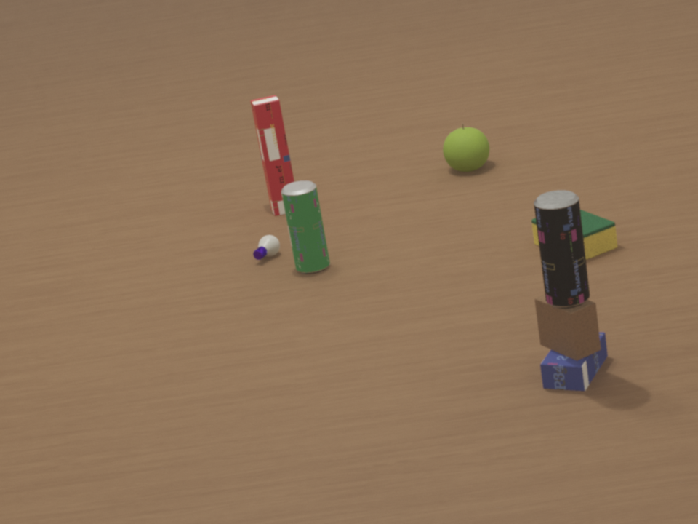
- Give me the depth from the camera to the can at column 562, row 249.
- 1.82 metres
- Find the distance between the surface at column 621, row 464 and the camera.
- 1.69 metres
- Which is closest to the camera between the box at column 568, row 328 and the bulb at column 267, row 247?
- the box
